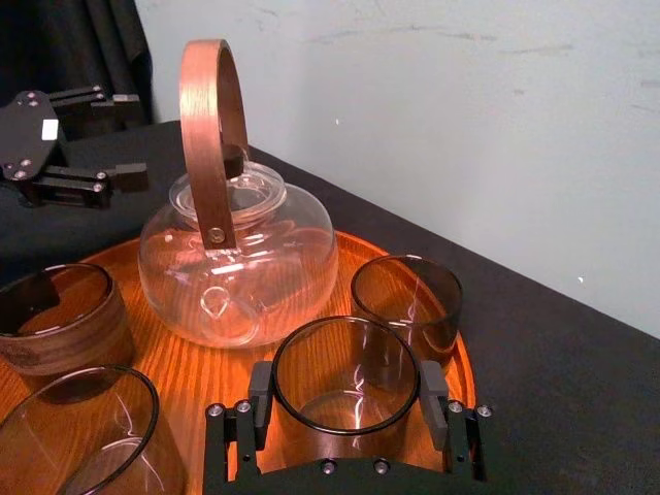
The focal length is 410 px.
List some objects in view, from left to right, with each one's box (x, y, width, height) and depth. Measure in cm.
- round wooden tray: [0, 233, 475, 261]; 26.0 cm
- glass teapot: [138, 40, 200, 308]; 24.2 cm

